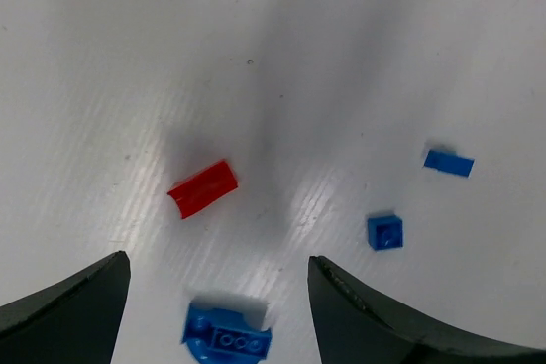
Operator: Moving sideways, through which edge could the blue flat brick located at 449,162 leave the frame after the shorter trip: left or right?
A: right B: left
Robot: A
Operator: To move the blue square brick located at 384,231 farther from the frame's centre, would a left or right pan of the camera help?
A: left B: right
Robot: A
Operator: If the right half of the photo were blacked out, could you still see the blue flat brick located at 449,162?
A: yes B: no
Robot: B
